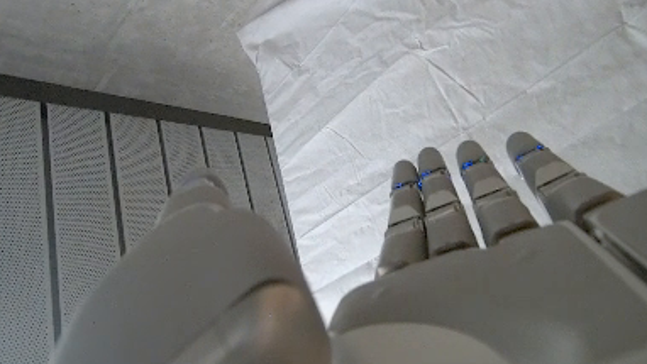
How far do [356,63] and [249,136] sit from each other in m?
1.26

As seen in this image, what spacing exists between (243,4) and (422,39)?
828 millimetres

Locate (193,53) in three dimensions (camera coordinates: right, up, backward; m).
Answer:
(-0.503, 0.470, -1.502)

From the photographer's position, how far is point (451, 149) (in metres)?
0.71

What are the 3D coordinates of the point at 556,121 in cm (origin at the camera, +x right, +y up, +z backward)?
(39.0, 9.4, -59.0)

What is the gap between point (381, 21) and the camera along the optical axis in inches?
32.44

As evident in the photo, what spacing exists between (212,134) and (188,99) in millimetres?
193

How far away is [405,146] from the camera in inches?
30.27

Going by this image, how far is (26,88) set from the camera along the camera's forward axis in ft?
4.54

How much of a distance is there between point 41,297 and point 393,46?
1193 millimetres

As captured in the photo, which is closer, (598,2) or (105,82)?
(598,2)

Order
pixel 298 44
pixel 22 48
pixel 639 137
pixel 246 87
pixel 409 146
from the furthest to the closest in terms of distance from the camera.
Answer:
pixel 246 87
pixel 22 48
pixel 298 44
pixel 409 146
pixel 639 137

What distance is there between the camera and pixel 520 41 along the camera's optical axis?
0.63m

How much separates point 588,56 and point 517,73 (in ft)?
0.36

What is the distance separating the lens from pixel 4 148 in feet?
4.17

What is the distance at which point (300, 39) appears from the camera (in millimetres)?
1010

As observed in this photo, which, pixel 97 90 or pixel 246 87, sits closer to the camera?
pixel 97 90

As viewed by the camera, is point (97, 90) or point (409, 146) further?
point (97, 90)

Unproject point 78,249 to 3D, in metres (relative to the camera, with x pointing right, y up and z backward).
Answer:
(-0.782, -0.196, -1.304)

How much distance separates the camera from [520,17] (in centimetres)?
62.6

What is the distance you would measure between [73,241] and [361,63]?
108.2 cm

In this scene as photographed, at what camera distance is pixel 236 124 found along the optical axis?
201.4 centimetres

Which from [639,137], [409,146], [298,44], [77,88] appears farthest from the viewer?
[77,88]
